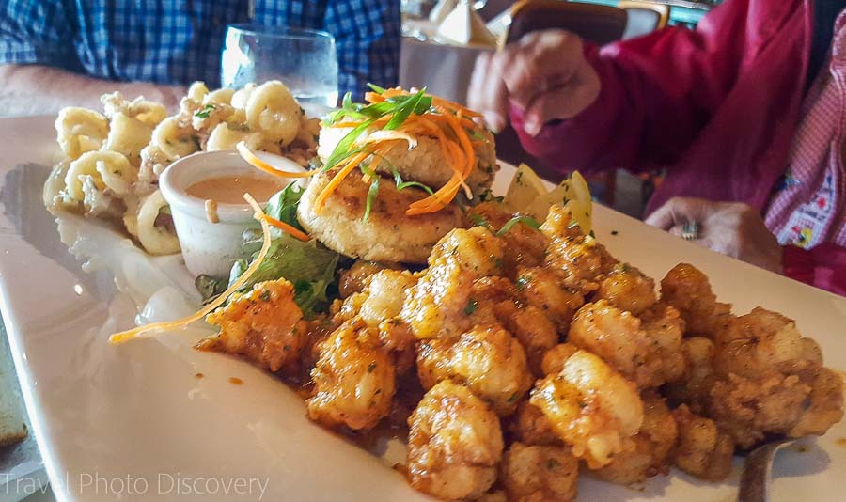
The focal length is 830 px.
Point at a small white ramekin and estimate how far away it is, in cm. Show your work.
Location: (193, 217)
Edges: (196, 274), (227, 151)
Size in pixels = √((227 - 196)² + (274 - 151)²) = 127 px
Physical size ≈ 5.3 cm
Depth = focal length × physical size / size in pixels = 830 × 5.3 / 127 = 34.6 cm
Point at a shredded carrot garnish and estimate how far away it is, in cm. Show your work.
Location: (216, 301)
Edges: (109, 342), (269, 235)
Size in pixels = √((269 - 109)² + (342 - 235)²) = 192 px
Physical size ≈ 6.8 cm
Depth = focal length × physical size / size in pixels = 830 × 6.8 / 192 = 29.4 cm
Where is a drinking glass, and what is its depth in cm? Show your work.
Location: (282, 61)
Edges: (224, 47), (336, 73)
Size in pixels = √((336 - 224)² + (73 - 47)²) = 115 px
Physical size ≈ 7.5 cm
Depth = focal length × physical size / size in pixels = 830 × 7.5 / 115 = 54.1 cm
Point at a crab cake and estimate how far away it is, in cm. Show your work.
Location: (425, 159)
Edges: (318, 146), (498, 168)
Size in pixels = √((498 - 318)² + (168 - 146)²) = 181 px
Physical size ≈ 7.3 cm
Depth = focal length × physical size / size in pixels = 830 × 7.3 / 181 = 33.5 cm
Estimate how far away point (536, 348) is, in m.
0.272
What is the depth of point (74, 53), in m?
0.678
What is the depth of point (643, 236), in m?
0.413
